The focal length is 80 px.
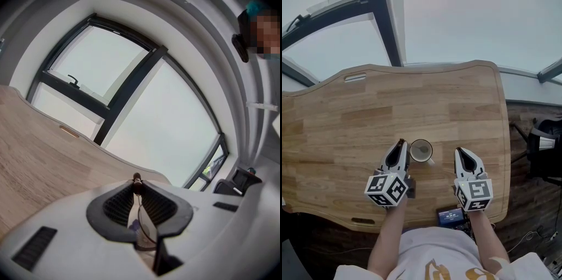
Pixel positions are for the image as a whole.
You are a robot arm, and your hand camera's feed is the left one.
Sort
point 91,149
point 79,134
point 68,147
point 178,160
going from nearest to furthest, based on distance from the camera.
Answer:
point 68,147, point 91,149, point 79,134, point 178,160

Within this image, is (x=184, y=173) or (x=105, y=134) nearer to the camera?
(x=105, y=134)

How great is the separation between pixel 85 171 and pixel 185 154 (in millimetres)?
1224

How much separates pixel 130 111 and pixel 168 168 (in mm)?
908

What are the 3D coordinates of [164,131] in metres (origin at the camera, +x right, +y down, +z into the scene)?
(0.282, -0.096, 0.916)

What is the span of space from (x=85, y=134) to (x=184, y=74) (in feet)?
4.036

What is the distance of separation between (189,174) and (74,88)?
6.427ft

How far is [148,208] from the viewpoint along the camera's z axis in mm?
76

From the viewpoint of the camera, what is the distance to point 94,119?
0.672 m

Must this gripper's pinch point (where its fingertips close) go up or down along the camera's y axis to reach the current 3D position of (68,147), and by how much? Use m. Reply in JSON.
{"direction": "up", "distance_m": 0.024}

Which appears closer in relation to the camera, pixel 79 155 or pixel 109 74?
pixel 79 155

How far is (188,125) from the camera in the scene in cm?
98.4

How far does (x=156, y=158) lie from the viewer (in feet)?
3.264

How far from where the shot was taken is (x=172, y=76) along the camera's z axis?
2.472ft

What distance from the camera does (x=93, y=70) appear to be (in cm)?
54.9

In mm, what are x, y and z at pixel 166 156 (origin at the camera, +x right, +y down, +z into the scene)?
(349, 208, 1029)

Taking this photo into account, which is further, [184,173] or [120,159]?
[184,173]

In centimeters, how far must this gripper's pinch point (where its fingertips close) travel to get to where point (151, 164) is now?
93.5

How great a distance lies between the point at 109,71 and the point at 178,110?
0.839m

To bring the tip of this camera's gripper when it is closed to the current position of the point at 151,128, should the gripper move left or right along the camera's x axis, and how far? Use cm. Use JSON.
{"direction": "right", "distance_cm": 11.6}

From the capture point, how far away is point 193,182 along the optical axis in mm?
1262

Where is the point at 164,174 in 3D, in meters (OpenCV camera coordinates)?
(0.361, 0.493, 1.121)

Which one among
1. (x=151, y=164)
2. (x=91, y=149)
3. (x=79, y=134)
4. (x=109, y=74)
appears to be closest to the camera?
(x=91, y=149)

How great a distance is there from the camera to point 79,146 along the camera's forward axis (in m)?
0.288

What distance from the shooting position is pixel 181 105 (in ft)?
2.881

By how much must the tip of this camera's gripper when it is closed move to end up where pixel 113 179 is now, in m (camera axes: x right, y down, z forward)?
(-0.091, 0.081, 0.143)

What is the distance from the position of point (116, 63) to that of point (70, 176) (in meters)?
0.908
